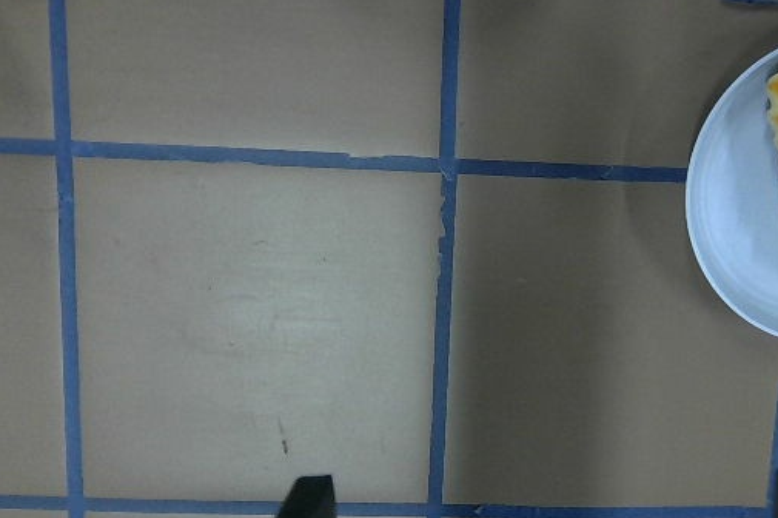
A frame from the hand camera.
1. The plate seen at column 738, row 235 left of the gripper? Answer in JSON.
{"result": false}
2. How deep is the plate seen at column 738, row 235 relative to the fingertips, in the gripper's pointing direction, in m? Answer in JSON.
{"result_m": 0.324}
